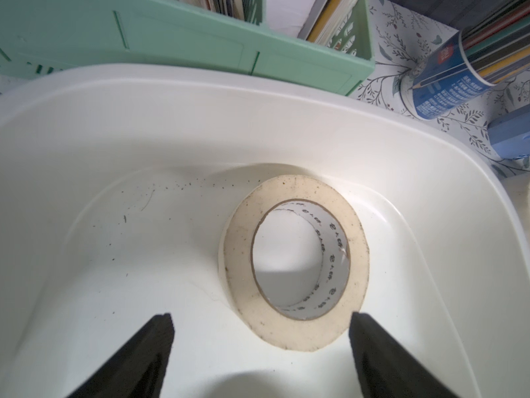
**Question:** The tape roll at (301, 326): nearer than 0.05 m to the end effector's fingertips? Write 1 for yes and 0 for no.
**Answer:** 0

